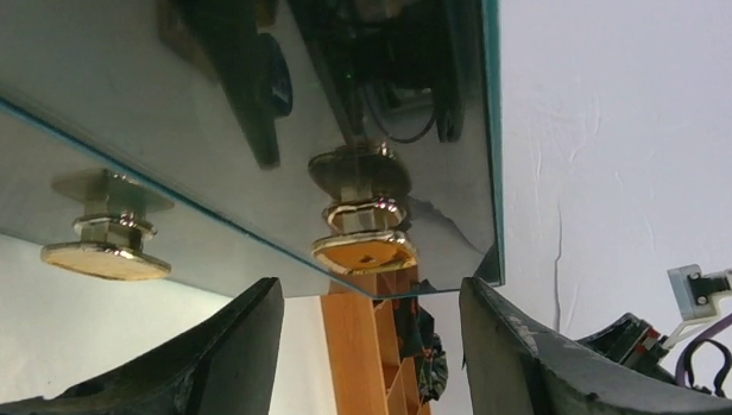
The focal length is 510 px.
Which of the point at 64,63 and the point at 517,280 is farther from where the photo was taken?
the point at 517,280

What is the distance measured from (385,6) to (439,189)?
0.226 feet

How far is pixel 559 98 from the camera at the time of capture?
68.1 centimetres

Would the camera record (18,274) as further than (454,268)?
No

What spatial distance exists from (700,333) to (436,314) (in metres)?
0.407

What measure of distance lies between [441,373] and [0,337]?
1.897ft

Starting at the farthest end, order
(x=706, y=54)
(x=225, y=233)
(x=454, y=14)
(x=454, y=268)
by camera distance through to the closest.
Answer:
(x=706, y=54), (x=454, y=268), (x=225, y=233), (x=454, y=14)

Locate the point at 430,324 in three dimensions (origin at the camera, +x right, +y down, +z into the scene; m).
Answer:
(0.080, 0.145, 0.632)

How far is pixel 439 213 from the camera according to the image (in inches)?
5.98

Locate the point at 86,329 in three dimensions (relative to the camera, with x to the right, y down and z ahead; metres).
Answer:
(-0.114, 0.050, 0.209)

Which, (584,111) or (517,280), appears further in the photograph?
(517,280)

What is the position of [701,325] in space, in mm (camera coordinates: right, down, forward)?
(253, 89, 377)

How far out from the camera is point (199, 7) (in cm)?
7.2

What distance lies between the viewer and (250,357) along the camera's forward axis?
110 millimetres

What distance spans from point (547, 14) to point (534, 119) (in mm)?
136

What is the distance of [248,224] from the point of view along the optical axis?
0.164 meters

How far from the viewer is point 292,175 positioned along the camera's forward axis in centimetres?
12.8

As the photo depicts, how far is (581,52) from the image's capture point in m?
0.669

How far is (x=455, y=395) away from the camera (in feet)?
2.520

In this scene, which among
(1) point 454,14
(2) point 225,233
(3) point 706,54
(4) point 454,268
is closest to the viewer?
(1) point 454,14

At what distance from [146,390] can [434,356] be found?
2.082 ft

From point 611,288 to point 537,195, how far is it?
0.531ft

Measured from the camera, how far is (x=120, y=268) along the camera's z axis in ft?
0.549
